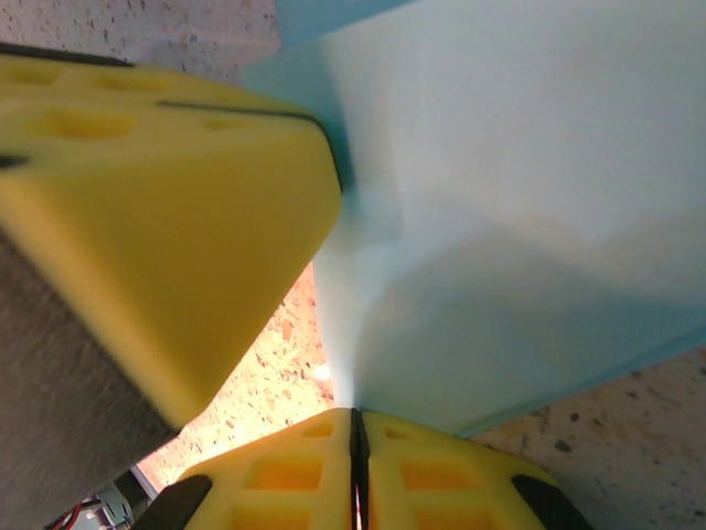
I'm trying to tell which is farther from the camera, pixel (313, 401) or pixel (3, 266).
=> pixel (313, 401)
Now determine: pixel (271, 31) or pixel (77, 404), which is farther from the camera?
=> pixel (271, 31)
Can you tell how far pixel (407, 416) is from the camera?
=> ~8.4 centimeters
